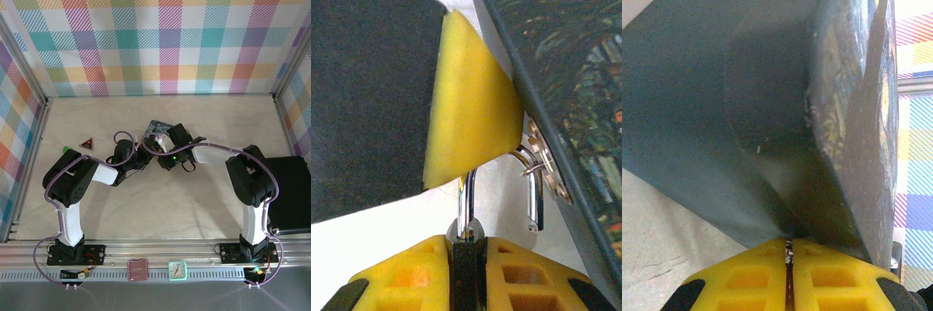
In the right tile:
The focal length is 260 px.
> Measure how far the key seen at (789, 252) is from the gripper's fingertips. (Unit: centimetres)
~1.5 centimetres
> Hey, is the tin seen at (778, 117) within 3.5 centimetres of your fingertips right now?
nope
